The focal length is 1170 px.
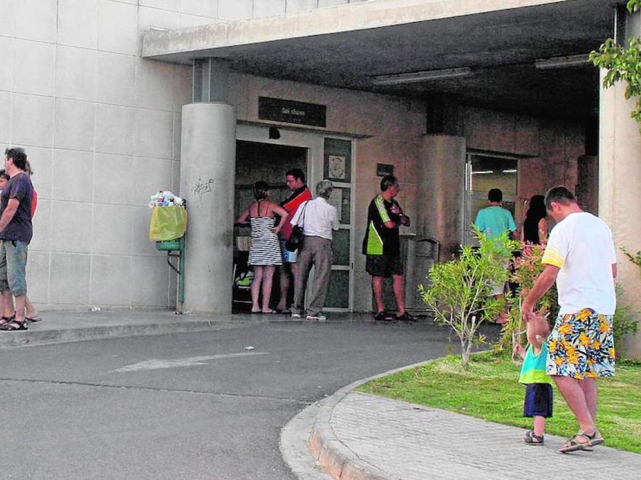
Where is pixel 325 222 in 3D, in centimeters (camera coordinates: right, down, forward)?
(7, -25, 1699)

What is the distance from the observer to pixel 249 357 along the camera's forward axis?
12217 millimetres

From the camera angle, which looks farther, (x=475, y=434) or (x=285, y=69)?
(x=285, y=69)

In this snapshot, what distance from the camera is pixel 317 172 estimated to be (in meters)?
19.9

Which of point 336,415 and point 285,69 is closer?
point 336,415

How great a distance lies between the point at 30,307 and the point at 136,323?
142 centimetres

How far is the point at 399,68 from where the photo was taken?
59.8ft

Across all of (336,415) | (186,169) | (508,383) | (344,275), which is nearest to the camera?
(336,415)

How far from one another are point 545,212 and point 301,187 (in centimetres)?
368

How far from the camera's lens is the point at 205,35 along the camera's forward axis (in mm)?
16524

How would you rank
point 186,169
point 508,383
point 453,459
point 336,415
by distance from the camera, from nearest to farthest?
point 453,459, point 336,415, point 508,383, point 186,169

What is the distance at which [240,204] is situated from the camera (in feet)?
70.4

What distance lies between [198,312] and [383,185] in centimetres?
329

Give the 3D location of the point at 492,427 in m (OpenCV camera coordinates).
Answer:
(1.21, 1.33, 8.32)

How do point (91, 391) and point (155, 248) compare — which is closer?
point (91, 391)

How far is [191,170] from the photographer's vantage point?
17.1 meters

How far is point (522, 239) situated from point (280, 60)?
14.5 ft

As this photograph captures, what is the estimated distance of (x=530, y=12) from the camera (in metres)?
13.8

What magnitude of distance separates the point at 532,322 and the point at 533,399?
0.56m

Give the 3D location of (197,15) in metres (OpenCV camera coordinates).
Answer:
(-1.90, -3.48, 18.16)

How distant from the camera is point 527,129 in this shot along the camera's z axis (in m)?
23.2

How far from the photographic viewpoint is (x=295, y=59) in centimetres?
1725

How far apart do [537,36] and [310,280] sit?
19.1 feet
